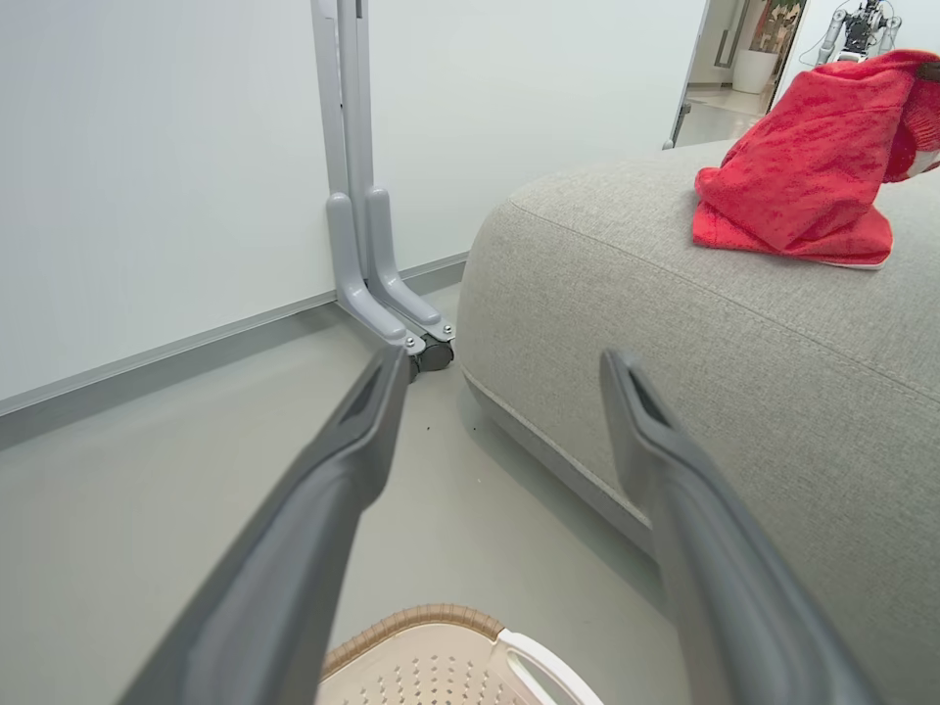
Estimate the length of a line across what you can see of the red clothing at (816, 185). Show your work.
Real span ≈ 14.6 cm
Edges: (806, 258), (834, 62)
Span in pixels = √((834 − 806)² + (258 − 62)²) = 198 px
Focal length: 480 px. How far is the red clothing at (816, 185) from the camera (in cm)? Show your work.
Depth = focal length × real span / span in pixels = 480 × 14.6 / 198 = 35.4 cm
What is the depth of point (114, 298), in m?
0.559
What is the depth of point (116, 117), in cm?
48.6
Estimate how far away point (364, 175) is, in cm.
72.2
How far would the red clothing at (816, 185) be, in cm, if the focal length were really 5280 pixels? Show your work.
Depth = focal length × real span / span in pixels = 5280 × 14.6 / 198 = 389.3 cm
